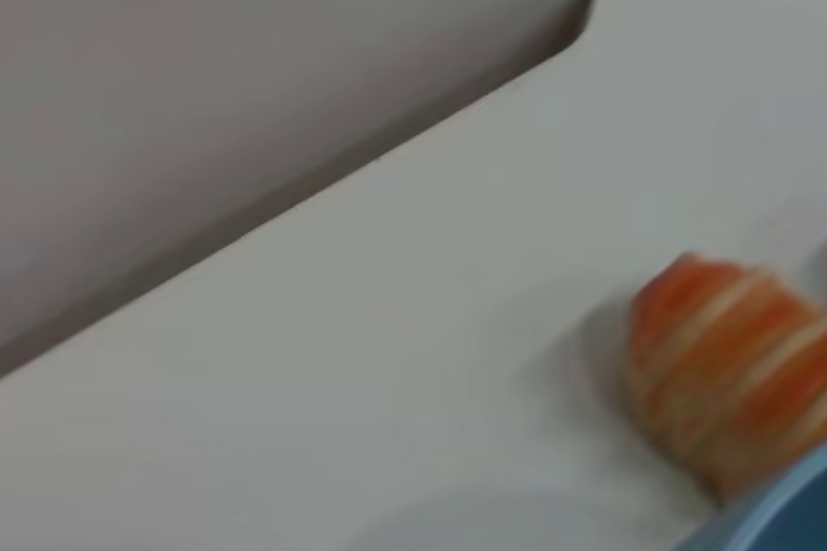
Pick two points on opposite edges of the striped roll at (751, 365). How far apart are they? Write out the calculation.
Physical size ~ 5.6 cm
Endpoints: (689, 472), (794, 294)
Size in the image = sqrt((794 - 689)**2 + (472 - 294)**2) = 207 px
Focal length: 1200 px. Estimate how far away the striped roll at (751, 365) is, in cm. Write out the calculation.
Depth = focal length * physical size / size in the image = 1200 * 5.6 / 207 = 32.5 cm
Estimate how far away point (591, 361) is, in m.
0.354
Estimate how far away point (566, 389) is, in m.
0.347
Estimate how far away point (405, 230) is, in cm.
37.8
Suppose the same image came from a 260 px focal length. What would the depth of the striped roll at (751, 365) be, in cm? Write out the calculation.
Depth = focal length * physical size / size in the image = 260 * 5.6 / 207 = 7.0 cm
